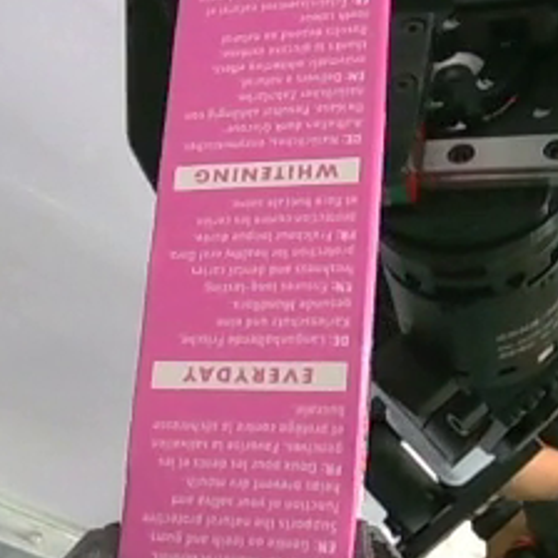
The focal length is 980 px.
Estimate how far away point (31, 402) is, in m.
0.716
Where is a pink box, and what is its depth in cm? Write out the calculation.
Position in the image: (245, 452)
Edges: (151, 267), (372, 286)
Span in the image = sqrt((372 - 151)^2 + (286 - 267)^2) = 222 px
True span: about 3.2 cm
Distance = focal length * true span / span in the image = 980 * 3.2 / 222 = 14.1 cm
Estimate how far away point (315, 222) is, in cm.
13.6
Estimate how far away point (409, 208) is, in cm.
22.6
